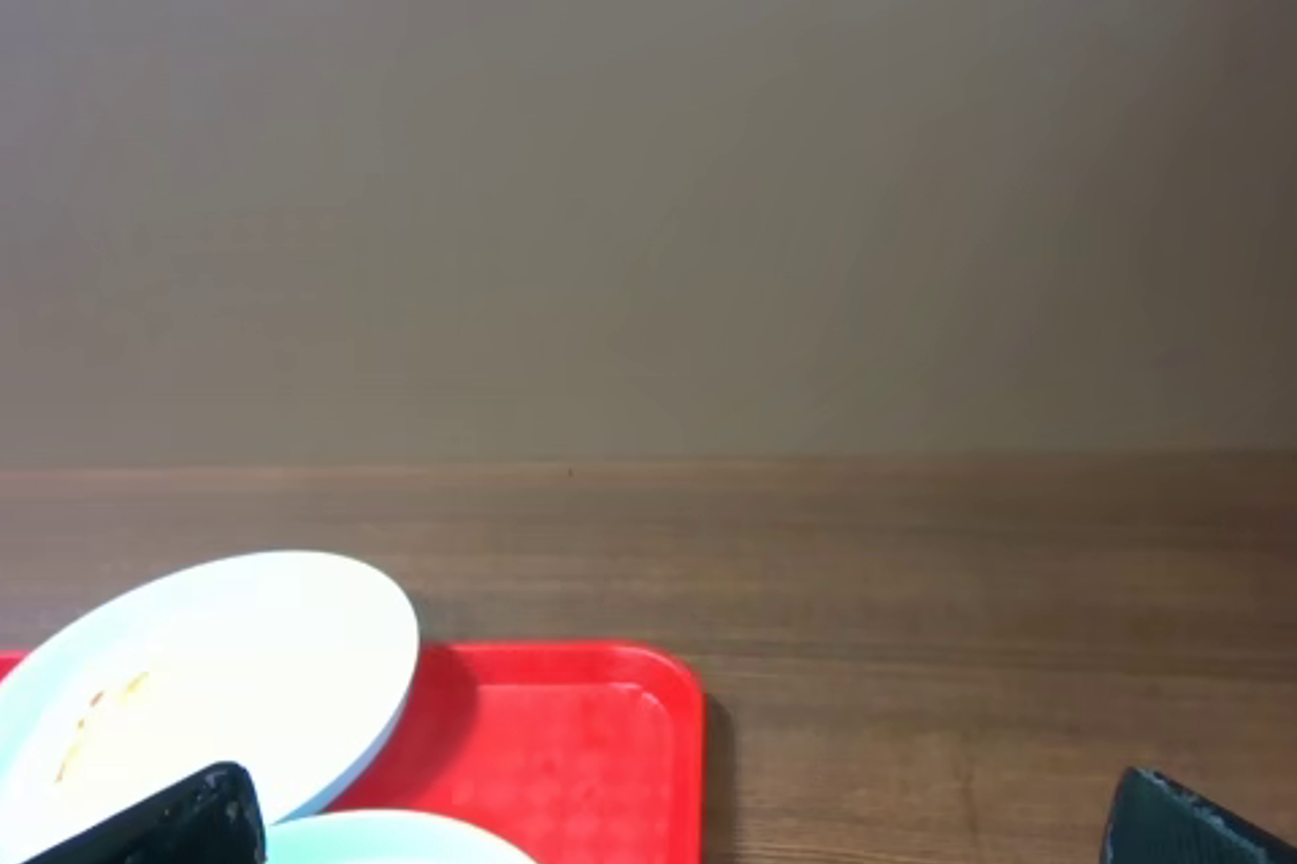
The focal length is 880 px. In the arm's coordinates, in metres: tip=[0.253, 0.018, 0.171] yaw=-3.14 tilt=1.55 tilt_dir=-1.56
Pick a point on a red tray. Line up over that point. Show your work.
Red tray: at (610, 732)
Spot straight below the gripper: below the picture
Offset right in the picture ≈ -0.043 m
Offset up in the picture ≈ 0.215 m
Picture right, in the arm's axes = (cos(yaw), sin(yaw)) = (cos(-3.14), sin(-3.14)) = (-1.000, -0.002)
Picture up, in the arm's axes = (-sin(yaw), cos(yaw)) = (0.002, -1.000)
Move = offset right × picture right + offset up × picture up = -0.043 × (-1.000, -0.002) + 0.215 × (0.002, -1.000) = (0.043, -0.215) m
Target = tip + move = (0.253, 0.018) + (0.043, -0.215) = (0.296, -0.197) m
Distance to move = √(0.043² + (-0.215)²) = 0.219 m
Lined up before the move (within 0.02 m)? 0.219 ≥ 0.02, so no
